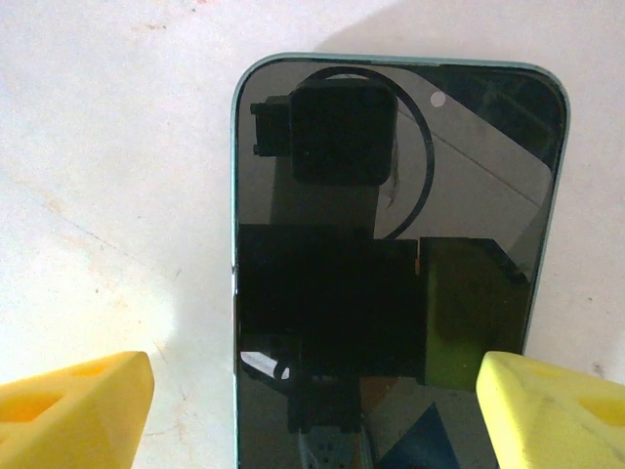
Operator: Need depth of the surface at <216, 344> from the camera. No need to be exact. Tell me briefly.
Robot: The surface at <216, 344> sits about 11 centimetres away.
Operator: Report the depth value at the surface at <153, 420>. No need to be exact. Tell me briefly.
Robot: About 11 centimetres.
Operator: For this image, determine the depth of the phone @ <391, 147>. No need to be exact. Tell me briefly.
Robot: Its depth is about 9 centimetres.
